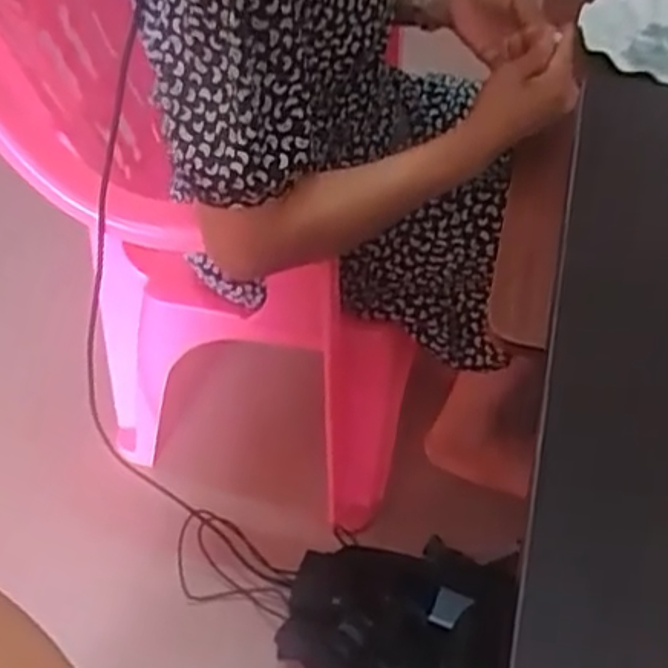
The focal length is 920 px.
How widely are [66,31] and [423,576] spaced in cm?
77.8

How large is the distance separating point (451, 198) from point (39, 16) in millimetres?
501

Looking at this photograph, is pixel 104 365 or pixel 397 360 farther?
pixel 104 365

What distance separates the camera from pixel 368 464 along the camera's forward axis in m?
1.140

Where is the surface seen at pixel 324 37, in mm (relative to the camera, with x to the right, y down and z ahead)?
(-9, -264, 838)

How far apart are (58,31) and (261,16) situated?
0.433m

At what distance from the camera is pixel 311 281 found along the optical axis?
983 mm

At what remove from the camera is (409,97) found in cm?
117.8

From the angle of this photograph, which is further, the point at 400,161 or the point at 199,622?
the point at 199,622

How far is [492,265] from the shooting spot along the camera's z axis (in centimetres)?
98.1

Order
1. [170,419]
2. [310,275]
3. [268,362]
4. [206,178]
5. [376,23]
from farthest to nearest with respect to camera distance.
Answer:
1. [170,419]
2. [268,362]
3. [310,275]
4. [376,23]
5. [206,178]

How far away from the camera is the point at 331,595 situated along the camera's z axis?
1103 mm

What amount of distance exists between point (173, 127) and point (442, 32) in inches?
15.21

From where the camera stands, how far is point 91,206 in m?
0.889

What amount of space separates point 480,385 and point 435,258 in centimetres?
20.7

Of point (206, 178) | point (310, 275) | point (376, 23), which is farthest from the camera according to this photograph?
point (310, 275)

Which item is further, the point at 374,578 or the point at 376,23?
the point at 374,578

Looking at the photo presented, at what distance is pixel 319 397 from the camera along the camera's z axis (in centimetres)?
109.2

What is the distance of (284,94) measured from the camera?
2.467 feet

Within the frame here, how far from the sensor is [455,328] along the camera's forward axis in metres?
1.043

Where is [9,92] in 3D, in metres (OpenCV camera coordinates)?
(-0.325, -0.242, 0.926)

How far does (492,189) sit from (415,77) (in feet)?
1.038

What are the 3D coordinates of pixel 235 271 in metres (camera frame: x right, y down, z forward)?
(-0.090, -0.056, 0.841)
